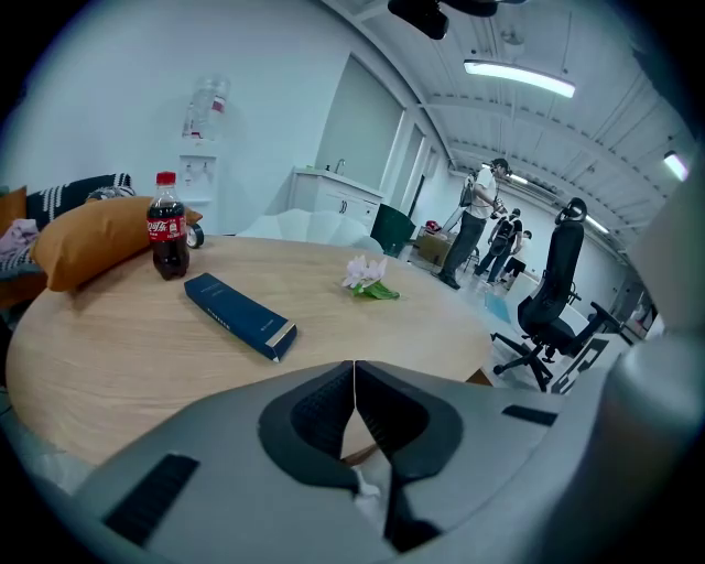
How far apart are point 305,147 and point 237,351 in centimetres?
192.1

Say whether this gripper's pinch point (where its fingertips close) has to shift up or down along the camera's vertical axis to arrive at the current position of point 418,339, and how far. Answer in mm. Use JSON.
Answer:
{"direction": "down", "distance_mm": 38}

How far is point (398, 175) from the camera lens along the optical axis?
269.3 cm

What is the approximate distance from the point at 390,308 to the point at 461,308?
22.9 centimetres

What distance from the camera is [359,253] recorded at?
53.8cm

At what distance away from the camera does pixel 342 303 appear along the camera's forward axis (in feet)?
0.900

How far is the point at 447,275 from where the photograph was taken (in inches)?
81.02

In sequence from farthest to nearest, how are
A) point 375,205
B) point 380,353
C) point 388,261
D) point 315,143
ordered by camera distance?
point 375,205 → point 315,143 → point 388,261 → point 380,353

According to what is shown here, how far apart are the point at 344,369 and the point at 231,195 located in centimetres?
168.7

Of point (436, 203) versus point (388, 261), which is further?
point (436, 203)

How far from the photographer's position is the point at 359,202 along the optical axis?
169.0 cm

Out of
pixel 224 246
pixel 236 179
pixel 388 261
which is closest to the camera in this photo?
pixel 224 246

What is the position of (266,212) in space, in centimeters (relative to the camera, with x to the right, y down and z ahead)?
(-84.8, -68.5, 147.7)

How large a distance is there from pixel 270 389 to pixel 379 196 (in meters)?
2.088

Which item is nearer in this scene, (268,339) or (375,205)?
(268,339)

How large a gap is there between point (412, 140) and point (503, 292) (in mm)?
3591

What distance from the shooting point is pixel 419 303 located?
346 millimetres

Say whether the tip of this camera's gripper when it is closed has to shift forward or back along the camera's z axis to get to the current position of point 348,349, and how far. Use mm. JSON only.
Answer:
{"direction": "forward", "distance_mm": 83}

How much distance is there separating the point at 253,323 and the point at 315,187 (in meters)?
1.423

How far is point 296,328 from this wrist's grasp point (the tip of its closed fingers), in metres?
0.100

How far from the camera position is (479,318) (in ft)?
1.190

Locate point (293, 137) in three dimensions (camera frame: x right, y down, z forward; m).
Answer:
(-0.552, -1.368, 1.243)

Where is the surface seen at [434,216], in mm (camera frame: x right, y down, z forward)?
(2316, -1816, 4227)

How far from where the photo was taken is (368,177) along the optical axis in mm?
2351

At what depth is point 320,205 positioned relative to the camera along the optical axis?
54.02 inches

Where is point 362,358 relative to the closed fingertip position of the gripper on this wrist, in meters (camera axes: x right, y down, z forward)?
(0.005, 0.039, 0.077)

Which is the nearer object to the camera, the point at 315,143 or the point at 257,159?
the point at 257,159
